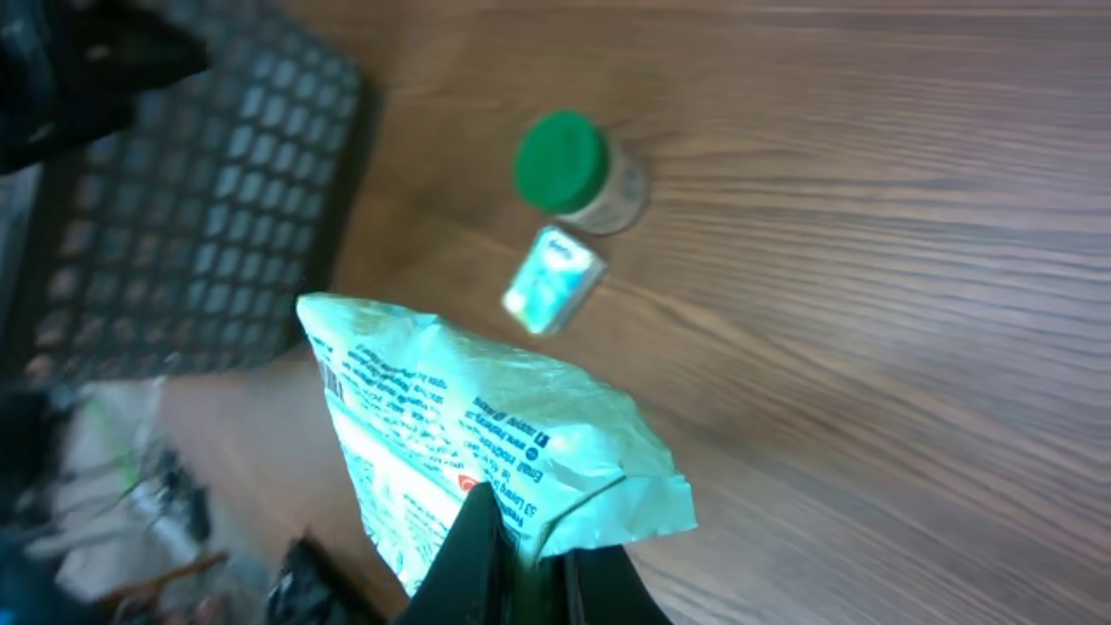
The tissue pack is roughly 0.055 meters across.
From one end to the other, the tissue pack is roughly 0.080 meters.
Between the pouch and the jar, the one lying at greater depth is the jar.
